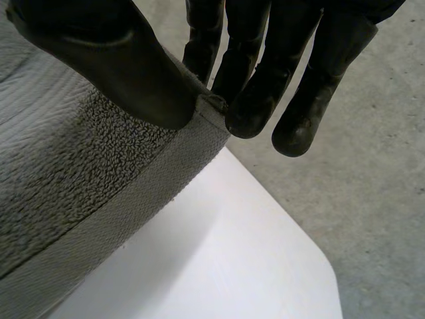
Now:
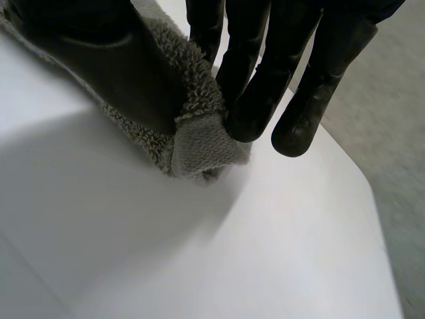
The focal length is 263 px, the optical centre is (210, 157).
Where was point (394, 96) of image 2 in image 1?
[349, 182]
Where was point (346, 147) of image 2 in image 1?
[308, 229]
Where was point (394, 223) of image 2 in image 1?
[364, 309]
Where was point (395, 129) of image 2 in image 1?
[353, 214]
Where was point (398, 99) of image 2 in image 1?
[352, 185]
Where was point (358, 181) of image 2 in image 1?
[321, 271]
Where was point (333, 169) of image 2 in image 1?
[292, 268]
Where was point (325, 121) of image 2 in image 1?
[285, 203]
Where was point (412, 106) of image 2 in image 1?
[365, 192]
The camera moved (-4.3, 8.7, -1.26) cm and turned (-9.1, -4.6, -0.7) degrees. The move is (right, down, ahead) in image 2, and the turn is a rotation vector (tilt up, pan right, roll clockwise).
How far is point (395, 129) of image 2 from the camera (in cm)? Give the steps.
In image 1: (353, 214)
Lens distortion: small
Without the rotation = (353, 214) rotated by (9.1, 4.6, 0.7) degrees = (378, 175)
Shift in y = 175 - 129 = 46 px
Pixels from centre = 175 - 157 = 18 px
Depth = (focal length × move down - pixels from centre × move ahead) / shift = (263 × 8.7 - 18 × (-1.26)) / 46 = (2288.1 - (-22.68)) / 46 = 2310.78 / 46 = 50.2 cm
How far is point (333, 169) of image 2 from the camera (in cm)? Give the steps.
In image 1: (292, 268)
Lens distortion: small
Without the rotation = (292, 268) rotated by (9.1, 4.6, 0.7) degrees = (310, 225)
Shift in y = 225 - 169 = 56 px
Pixels from centre = 225 - 157 = 68 px
Depth = (focal length × move down - pixels from centre × move ahead) / shift = (263 × 8.7 - 68 × (-1.26)) / 56 = (2288.1 - (-85.68)) / 56 = 2373.78 / 56 = 42.4 cm
